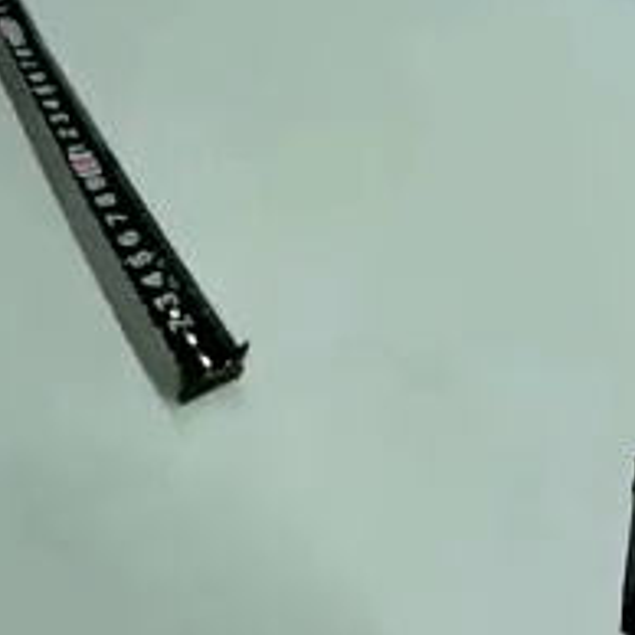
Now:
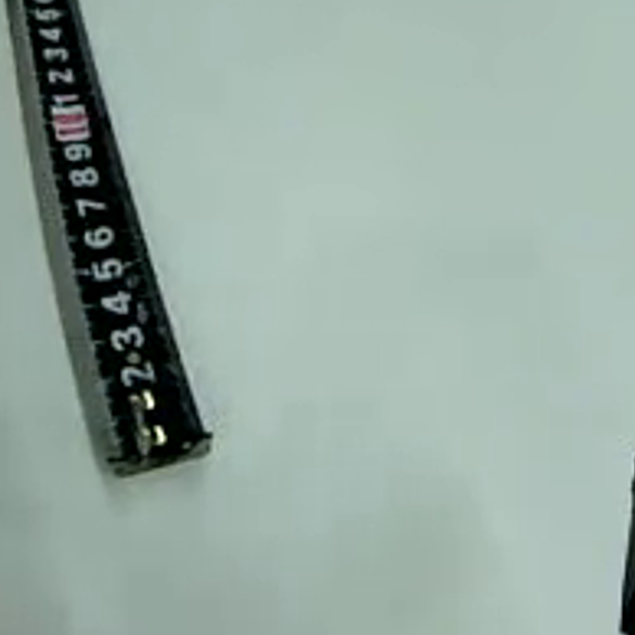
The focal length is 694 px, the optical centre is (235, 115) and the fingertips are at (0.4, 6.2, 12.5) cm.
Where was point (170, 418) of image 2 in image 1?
[212, 348]
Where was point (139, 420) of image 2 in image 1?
[188, 355]
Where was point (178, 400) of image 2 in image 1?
[216, 334]
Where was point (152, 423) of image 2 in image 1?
[198, 355]
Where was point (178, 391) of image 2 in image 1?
[215, 329]
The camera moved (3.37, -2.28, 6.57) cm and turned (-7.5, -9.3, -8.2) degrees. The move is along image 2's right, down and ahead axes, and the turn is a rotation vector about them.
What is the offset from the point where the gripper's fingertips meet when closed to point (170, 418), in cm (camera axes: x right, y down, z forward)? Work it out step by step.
In image 1: (212, 348)
Lens distortion: large, but it has little effect on this depth
Without the rotation = (212, 348) rotated by (7.5, 9.3, 8.2) degrees = (298, 254)
Shift in y = 254 − 418 = -164 px
Pixels from centre = 254 − 115 = 139 px
Depth = (focal length × move down − pixels from centre × move ahead) ÷ shift = (694 × (-2.28) − 139 × 6.57) ÷ (-164) = (-1582.32 − 913.23) ÷ (-164) = -2495.55 ÷ (-164) = 15.2 cm
Right of the camera ≈ -1.5 cm
Down from the camera ≈ 7.2 cm
Offset = (right, down, depth) − fingertips = (-1.5, 7.2, 15.2) − (0.4, 6.2, 12.5) = (-1.9, 1.0, 2.7) cm
Between the fingers? no
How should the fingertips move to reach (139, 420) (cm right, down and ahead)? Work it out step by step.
In image 1: (188, 355)
Lens distortion: large, but it has little effect on this depth
Without the rotation = (188, 355) rotated by (7.5, 9.3, 8.2) degrees = (274, 256)
Shift in y = 256 − 420 = -164 px
Pixels from centre = 256 − 115 = 141 px
Depth = (focal length × move down − pixels from centre × move ahead) ÷ shift = (694 × (-2.28) − 141 × 6.57) ÷ (-164) = (-1582.32 − 926.37) ÷ (-164) = -2508.69 ÷ (-164) = 15.3 cm
Right of the camera ≈ -2.3 cm
Down from the camera ≈ 7.3 cm
Offset = (right, down, depth) − fingertips = (-2.3, 7.3, 15.3) − (0.4, 6.2, 12.5) = (-2.7, 1.1, 2.8) cm
Between the fingers? no
